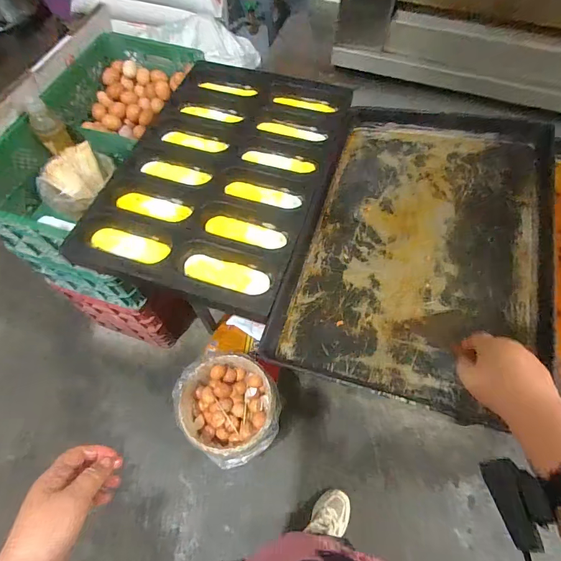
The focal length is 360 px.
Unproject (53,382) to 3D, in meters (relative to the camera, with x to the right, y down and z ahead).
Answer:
(-0.864, 0.386, 1.370)

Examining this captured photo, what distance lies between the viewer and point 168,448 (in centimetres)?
118.4

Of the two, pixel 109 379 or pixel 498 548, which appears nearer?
pixel 498 548

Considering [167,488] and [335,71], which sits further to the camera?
[167,488]

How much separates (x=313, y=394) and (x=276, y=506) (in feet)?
1.226

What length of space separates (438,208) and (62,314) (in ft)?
4.886

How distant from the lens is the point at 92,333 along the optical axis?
4.622 feet

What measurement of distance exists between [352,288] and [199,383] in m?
0.673

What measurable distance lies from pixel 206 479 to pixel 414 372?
2.942 ft

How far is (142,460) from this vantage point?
117.3cm

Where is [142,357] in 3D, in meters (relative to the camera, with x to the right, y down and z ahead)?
(-0.507, 0.285, 1.326)

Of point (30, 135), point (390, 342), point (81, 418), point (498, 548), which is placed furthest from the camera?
point (81, 418)

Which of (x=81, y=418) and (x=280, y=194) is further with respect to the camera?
(x=81, y=418)

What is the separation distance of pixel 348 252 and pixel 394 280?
98 millimetres

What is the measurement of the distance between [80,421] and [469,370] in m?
1.280

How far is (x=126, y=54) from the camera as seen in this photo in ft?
3.554

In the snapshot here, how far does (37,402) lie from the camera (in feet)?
4.441

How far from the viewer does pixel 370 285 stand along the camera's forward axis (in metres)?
0.637

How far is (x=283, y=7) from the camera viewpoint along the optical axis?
127.3 cm

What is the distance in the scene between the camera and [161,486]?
1138mm

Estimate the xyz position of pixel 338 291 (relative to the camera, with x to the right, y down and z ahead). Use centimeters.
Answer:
(10.2, 1.9, 63.9)

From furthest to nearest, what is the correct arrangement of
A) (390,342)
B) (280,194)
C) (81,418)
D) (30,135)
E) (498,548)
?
(81,418) > (498,548) > (30,135) > (280,194) > (390,342)

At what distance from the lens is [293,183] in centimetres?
72.6
